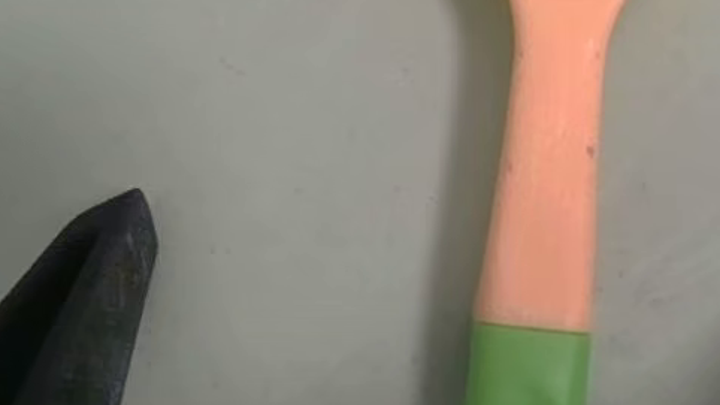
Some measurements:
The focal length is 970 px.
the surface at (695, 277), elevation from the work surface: 0.000 m
